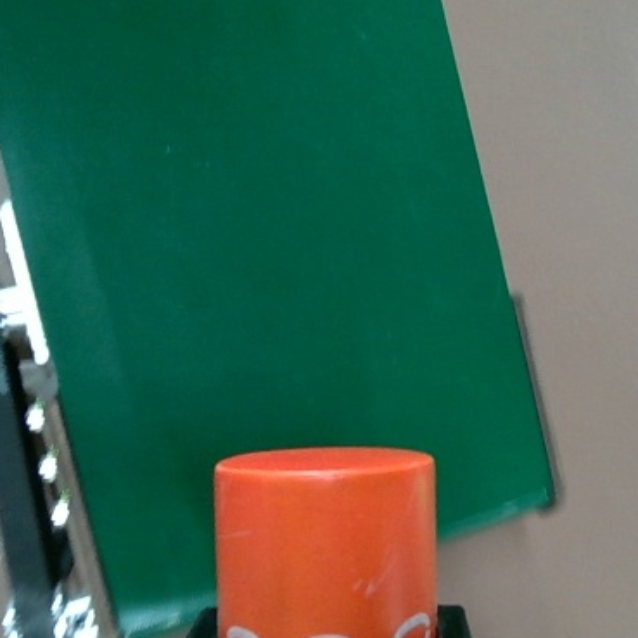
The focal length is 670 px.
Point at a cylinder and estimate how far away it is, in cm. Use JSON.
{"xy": [325, 529], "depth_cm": 11.8}
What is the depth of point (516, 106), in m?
0.324
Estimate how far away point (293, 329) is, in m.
0.211
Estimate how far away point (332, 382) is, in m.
0.215
